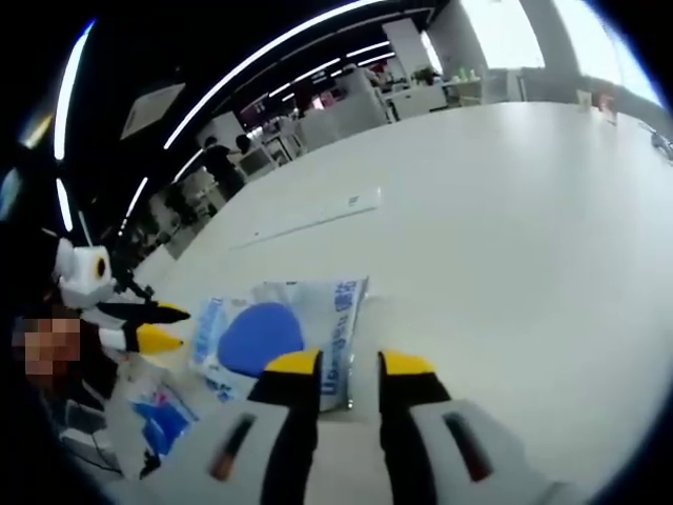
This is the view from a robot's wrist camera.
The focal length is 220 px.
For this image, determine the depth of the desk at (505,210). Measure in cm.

18.0cm

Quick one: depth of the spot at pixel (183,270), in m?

0.498m

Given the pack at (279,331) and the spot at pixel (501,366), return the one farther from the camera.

the pack at (279,331)

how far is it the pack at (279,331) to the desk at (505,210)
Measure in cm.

24.6cm

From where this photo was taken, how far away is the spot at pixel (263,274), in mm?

285mm

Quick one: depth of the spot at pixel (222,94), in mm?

3492mm

